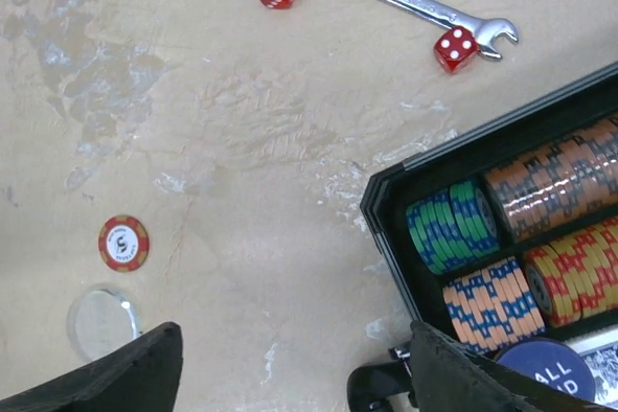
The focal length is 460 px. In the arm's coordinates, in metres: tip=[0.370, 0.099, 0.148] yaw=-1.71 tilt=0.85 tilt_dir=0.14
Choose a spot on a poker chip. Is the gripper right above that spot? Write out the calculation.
Poker chip: at (124, 243)
Spot straight below the gripper: (363, 298)
Gap right in the image: about -0.165 m
Gap up in the image: about 0.034 m
Image right, in the arm's axes = (cos(yaw), sin(yaw)) = (cos(-1.71), sin(-1.71)) = (-0.139, -0.990)
Image up, in the arm's axes = (-sin(yaw), cos(yaw)) = (0.990, -0.139)
Move = gap right * image right + gap up * image up = -0.165 * (-0.139, -0.990) + 0.034 * (0.990, -0.139) = (0.057, 0.159) m
Goal = tip + move = (0.370, 0.099) + (0.057, 0.159) = (0.427, 0.258) m
Distance to move = sqrt(0.057^2 + 0.159^2) = 0.169 m
Lined up (within 0.02 m)? 0.169 >= 0.02, so no
